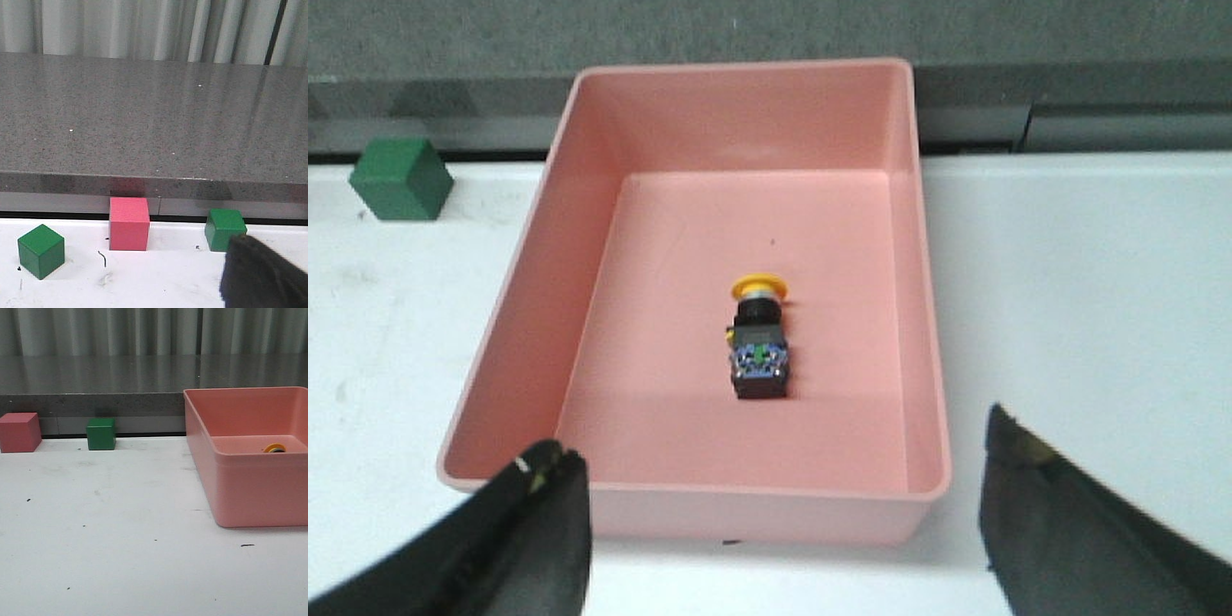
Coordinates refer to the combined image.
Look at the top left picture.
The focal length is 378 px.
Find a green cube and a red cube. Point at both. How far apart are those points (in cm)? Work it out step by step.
Green cube: at (41, 251), depth ≈ 52.2 cm
Red cube: at (128, 224), depth ≈ 56.6 cm
Offset across the image ≈ 12.6 cm
Depth offset = 56.6 - 52.2 = 4.4 cm
Total distance = √(offset across the image² + depth offset²) = √(12.6² + 4.4²) = 13.3 cm
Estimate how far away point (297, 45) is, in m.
1.15
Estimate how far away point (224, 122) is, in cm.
79.2
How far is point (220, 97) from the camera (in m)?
0.91
